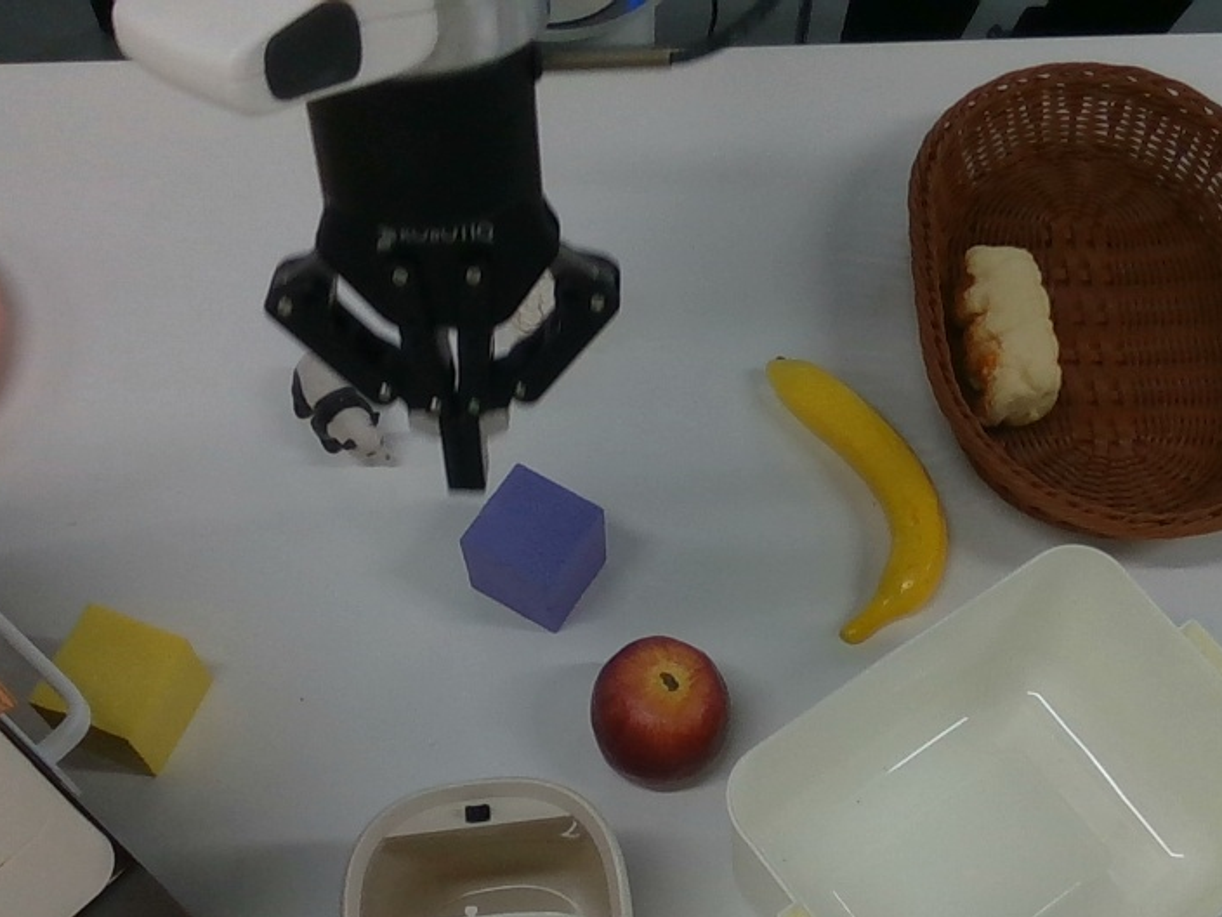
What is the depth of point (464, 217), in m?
0.496
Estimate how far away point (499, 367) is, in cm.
57.6
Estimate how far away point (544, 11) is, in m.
0.477
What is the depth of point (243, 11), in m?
0.420
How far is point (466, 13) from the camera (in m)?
0.449
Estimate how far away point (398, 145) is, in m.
0.477
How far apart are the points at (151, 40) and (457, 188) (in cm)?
9.9
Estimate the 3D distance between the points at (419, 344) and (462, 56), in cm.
11.9
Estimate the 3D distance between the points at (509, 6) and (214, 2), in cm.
8.5
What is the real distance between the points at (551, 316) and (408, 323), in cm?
5.3
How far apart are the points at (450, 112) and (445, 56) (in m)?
0.021
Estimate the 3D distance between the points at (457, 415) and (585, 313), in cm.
7.5
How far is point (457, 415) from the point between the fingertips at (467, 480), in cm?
3.0
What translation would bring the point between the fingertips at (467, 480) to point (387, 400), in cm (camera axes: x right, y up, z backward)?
-2.4, 2.6, 4.1
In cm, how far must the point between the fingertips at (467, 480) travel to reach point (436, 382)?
5.5
